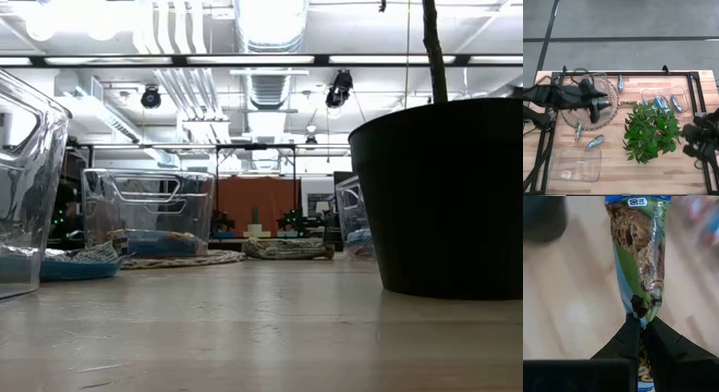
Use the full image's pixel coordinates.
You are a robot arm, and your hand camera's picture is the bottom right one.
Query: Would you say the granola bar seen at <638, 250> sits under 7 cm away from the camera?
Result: Nope.
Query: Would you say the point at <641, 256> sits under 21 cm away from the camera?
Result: Yep.
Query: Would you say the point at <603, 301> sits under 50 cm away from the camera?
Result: Yep.
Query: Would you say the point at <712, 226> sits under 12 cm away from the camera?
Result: Nope.
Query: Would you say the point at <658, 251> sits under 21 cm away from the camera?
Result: Yep.
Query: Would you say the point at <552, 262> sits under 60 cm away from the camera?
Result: Yep.
